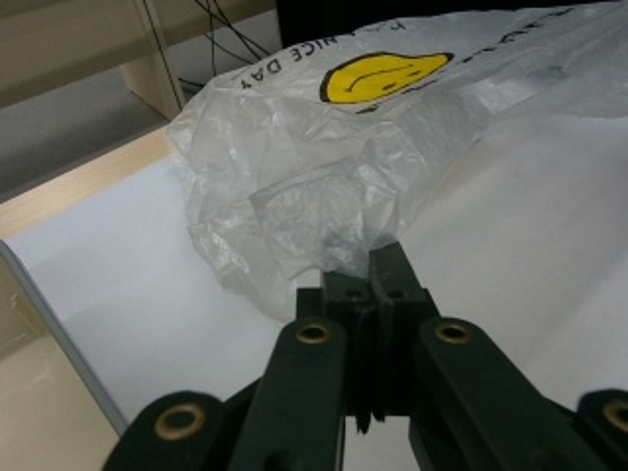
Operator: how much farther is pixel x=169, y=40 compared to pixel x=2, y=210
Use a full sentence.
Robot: Seen from the camera, pixel x=169, y=40 lies further off than pixel x=2, y=210 by about 1.145 m.
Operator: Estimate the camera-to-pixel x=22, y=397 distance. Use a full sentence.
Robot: The estimated depth of pixel x=22, y=397 from the camera is 0.268 m.
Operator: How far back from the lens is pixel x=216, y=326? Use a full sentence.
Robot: Measured from the camera, pixel x=216, y=326 is 0.295 m away.
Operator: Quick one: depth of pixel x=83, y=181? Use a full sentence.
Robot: Seen from the camera, pixel x=83, y=181 lies at a depth of 0.467 m.
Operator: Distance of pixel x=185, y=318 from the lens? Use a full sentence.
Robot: The distance from the camera to pixel x=185, y=318 is 0.303 m.
